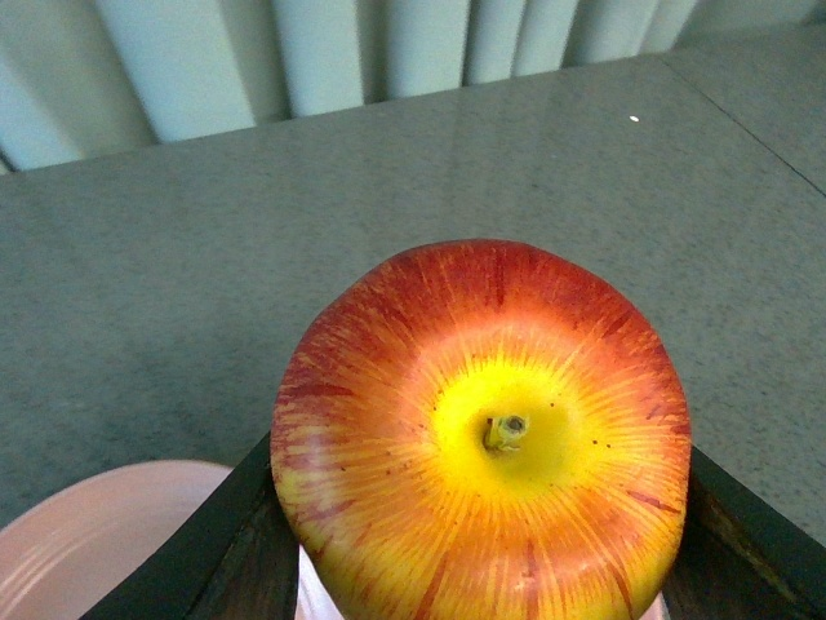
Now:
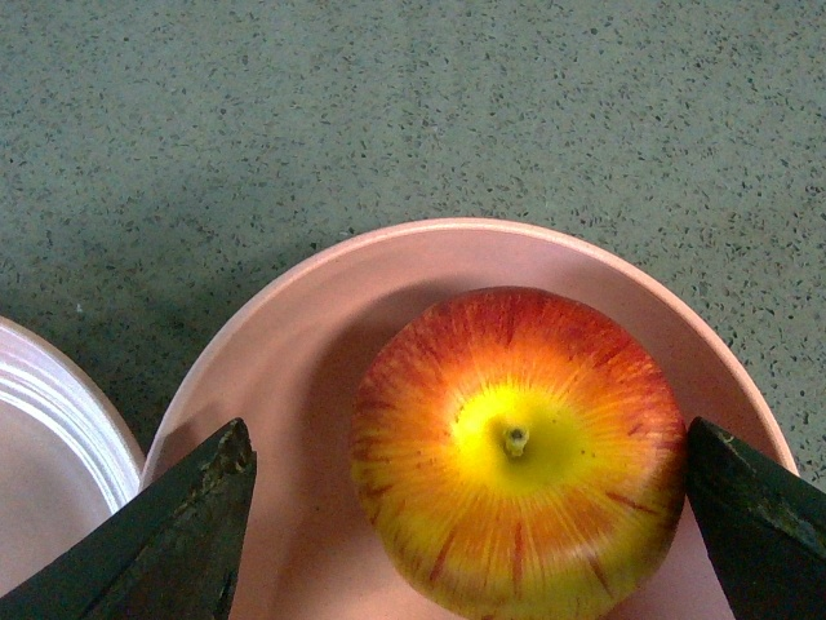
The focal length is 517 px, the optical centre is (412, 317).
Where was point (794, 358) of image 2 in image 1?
hidden
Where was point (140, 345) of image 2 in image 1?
hidden
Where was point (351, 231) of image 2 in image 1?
hidden
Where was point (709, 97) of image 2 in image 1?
hidden
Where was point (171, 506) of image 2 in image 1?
on the gripper
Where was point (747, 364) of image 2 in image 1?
hidden
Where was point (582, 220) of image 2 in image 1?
hidden
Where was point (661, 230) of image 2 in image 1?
hidden
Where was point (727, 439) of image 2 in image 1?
on the gripper
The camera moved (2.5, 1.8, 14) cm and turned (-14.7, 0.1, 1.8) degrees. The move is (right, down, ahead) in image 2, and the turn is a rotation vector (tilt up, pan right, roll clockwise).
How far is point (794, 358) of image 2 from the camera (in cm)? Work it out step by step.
Same point in image 1: hidden, so can't triangulate
Depth by eye ≈ 17.2 cm
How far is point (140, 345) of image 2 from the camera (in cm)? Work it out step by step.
Same point in image 1: hidden, so can't triangulate
Depth by eye ≈ 16.4 cm
